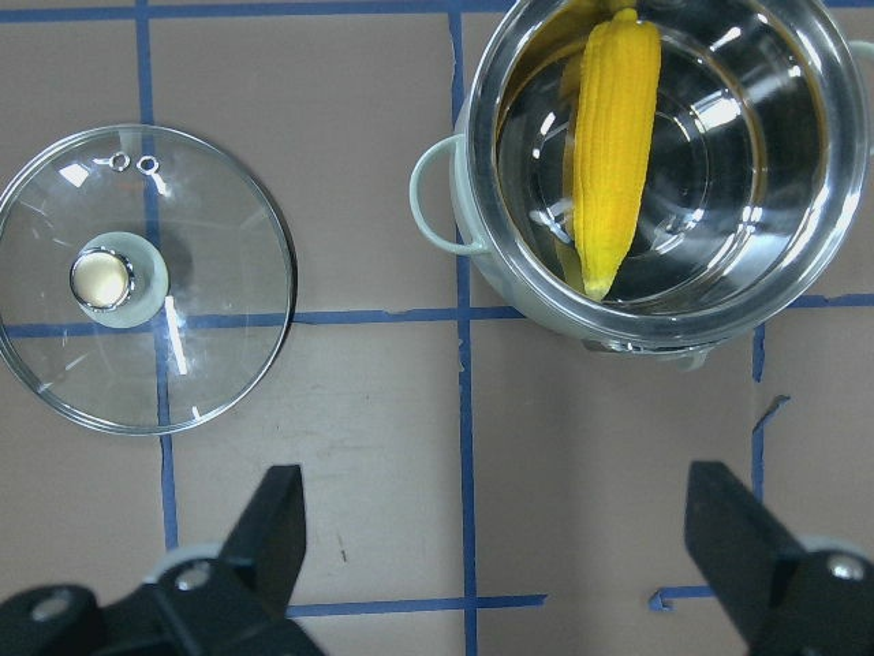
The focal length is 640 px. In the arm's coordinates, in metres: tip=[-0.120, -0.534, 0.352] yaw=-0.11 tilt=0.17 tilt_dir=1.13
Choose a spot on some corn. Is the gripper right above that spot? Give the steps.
Corn: at (620, 64)
Spot straight below the gripper: (449, 357)
Offset right in the picture ≈ 0.108 m
Offset up in the picture ≈ 0.194 m
Picture right, in the arm's axes = (cos(yaw), sin(yaw)) = (cos(-0.11), sin(-0.11)) = (0.994, -0.110)
Picture up, in the arm's axes = (-sin(yaw), cos(yaw)) = (0.110, 0.994)
Move = offset right * picture right + offset up * picture up = 0.108 * (0.994, -0.110) + 0.194 * (0.110, 0.994) = (0.129, 0.181) m
Goal = tip + move = (-0.120, -0.534) + (0.129, 0.181) = (0.009, -0.353) m
Distance to move = sqrt(0.129^2 + 0.181^2) = 0.222 m
Lined up (within 0.02 m)? 0.222 >= 0.02, so no
